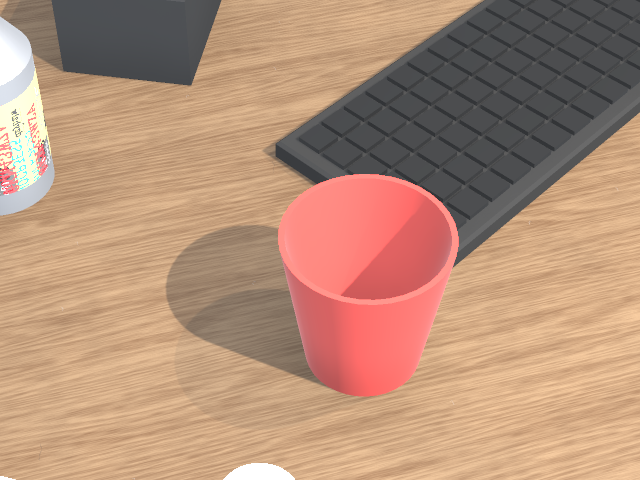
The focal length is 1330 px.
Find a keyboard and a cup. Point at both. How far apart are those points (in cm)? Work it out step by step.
Keyboard: pixel (486, 108), depth ≈ 78.1 cm
Cup: pixel (366, 261), depth ≈ 67.4 cm
Offset across the image ≈ 11.5 cm
Depth offset = 78.1 − 67.4 = 10.7 cm
Distance = √(offset across the image² + depth offset²) = √(11.5² + 10.7²) = 15.7 cm
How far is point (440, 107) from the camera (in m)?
0.781
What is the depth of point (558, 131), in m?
0.767
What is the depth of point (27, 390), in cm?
65.8
